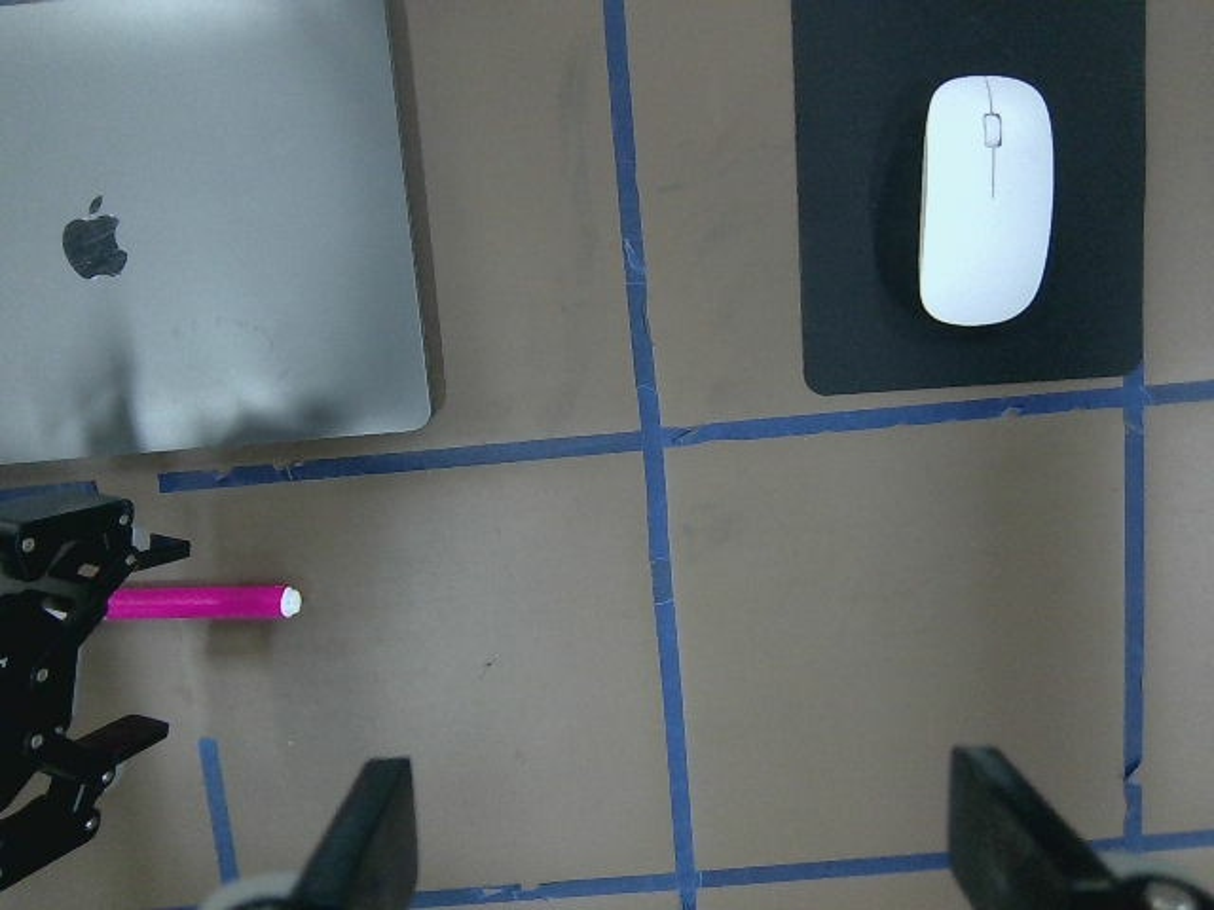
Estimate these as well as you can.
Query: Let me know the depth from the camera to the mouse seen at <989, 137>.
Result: Estimated at 39.4 cm.
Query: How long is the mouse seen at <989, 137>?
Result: Roughly 11.1 cm at its longest.
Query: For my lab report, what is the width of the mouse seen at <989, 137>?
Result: About 5.9 cm.
